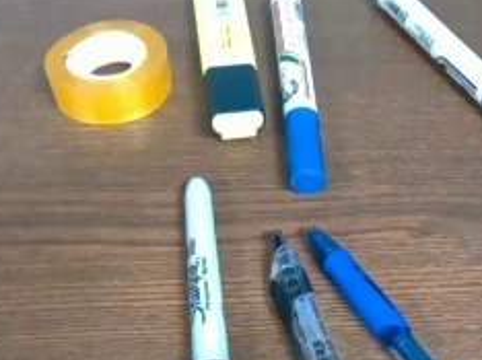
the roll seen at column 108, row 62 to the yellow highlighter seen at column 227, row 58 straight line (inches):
2.2
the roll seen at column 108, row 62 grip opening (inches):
2.2
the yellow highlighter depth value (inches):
12.1
